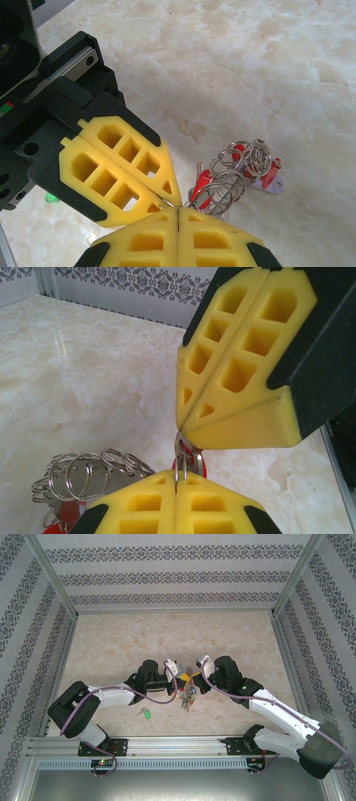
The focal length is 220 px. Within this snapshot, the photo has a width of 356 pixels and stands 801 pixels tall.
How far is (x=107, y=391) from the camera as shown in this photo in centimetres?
34.3

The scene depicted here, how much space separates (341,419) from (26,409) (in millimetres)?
455

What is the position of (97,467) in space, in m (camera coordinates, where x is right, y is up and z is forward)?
(-0.041, -0.035, 0.117)

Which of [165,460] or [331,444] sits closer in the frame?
[165,460]

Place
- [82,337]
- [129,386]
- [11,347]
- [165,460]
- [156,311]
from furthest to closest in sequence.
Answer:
[156,311], [82,337], [11,347], [129,386], [165,460]

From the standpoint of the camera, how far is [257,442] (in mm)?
76

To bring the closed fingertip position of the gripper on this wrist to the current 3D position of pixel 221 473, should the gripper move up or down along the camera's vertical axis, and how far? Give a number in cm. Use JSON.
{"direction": "down", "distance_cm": 5.1}

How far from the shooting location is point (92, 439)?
274 millimetres

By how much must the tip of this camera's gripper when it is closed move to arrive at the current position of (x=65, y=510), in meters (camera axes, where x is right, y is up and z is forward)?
(-0.066, -0.031, 0.037)

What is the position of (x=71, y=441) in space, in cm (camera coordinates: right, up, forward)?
(-12.7, -4.7, 26.9)

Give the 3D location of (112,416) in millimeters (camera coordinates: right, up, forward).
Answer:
(-87, -20, 306)

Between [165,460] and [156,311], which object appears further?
[156,311]

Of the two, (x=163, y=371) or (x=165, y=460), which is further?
(x=163, y=371)

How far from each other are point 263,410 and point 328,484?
28.5cm

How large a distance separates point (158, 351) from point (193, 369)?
382mm

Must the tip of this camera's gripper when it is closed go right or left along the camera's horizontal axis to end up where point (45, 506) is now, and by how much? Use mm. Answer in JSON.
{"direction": "left", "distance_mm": 126}

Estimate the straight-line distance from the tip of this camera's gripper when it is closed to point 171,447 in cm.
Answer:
19.0

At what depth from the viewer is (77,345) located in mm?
434

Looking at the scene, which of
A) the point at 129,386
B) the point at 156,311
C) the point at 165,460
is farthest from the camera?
the point at 156,311

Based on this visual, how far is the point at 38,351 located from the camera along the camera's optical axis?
0.40 m

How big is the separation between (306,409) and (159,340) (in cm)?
45.5

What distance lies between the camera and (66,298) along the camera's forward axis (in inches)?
26.62

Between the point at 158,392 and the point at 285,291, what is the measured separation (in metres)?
0.30

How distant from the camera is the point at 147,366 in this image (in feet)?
1.34

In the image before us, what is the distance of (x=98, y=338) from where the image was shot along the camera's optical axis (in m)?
0.47

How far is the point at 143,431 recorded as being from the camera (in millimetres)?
295

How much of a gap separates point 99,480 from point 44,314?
54.6 centimetres
